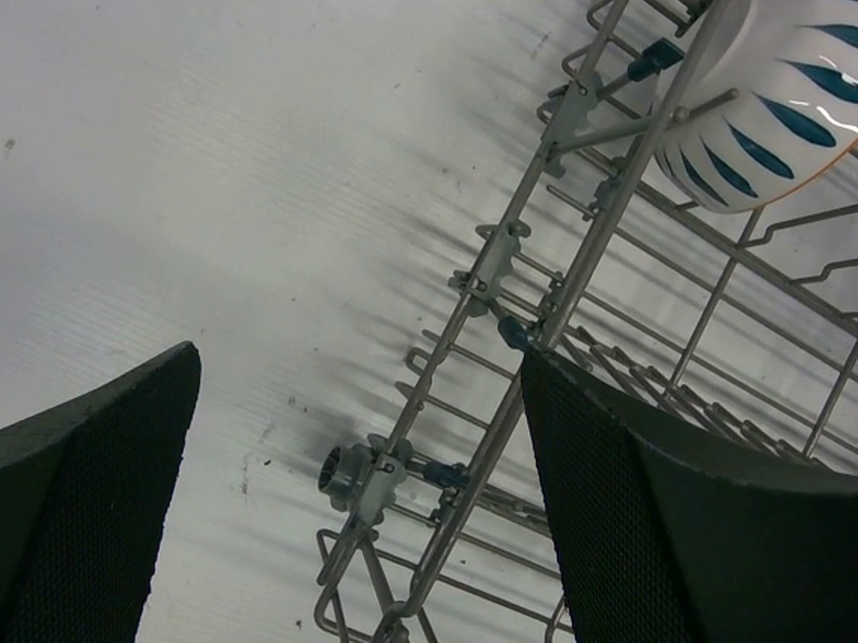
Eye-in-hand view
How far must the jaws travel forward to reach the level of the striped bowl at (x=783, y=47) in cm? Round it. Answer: 12
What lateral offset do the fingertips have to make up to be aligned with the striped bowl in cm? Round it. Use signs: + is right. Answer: +15
